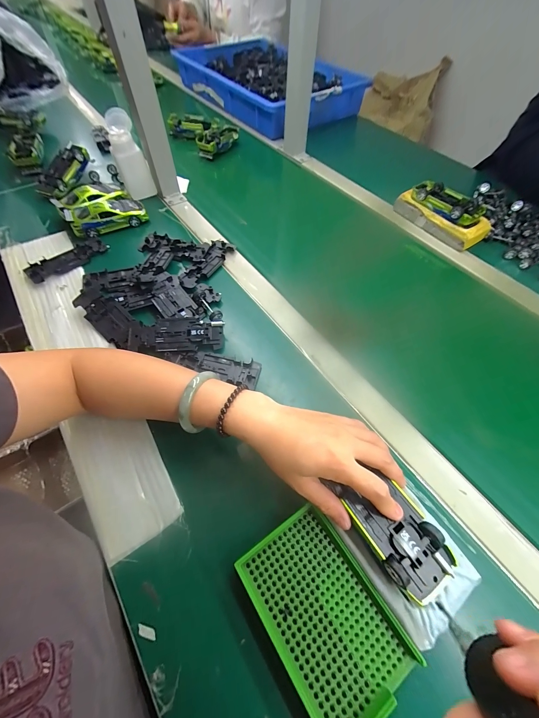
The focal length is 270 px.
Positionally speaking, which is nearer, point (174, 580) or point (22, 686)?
point (22, 686)

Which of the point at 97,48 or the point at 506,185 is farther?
the point at 97,48

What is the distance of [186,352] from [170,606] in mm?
261

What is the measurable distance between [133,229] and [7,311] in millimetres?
429

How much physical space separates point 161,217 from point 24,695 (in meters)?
0.597

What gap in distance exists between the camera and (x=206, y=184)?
2.472 feet

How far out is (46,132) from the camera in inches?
28.32

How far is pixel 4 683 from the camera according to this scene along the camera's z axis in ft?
0.436

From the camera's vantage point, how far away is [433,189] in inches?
20.17

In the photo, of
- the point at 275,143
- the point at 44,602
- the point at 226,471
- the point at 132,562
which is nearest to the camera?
the point at 44,602

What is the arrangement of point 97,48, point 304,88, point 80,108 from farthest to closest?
point 97,48 → point 80,108 → point 304,88

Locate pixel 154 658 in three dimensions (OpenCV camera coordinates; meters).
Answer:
(-0.095, 0.247, 0.221)

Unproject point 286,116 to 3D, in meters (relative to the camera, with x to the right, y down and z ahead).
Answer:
(0.038, -0.552, 0.608)

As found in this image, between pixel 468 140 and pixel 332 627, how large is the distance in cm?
201.5

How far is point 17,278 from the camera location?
43.7 cm

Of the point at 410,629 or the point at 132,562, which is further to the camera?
the point at 132,562

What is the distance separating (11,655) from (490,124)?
83.68 inches

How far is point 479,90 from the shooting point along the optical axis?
117.7cm

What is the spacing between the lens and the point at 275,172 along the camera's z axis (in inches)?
28.04

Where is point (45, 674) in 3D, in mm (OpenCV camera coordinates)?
(-119, 168, 142)

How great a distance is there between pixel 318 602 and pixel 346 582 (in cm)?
3.0

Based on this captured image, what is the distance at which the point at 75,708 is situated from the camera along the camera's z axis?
0.470 ft

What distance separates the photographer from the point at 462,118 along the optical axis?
1281 millimetres
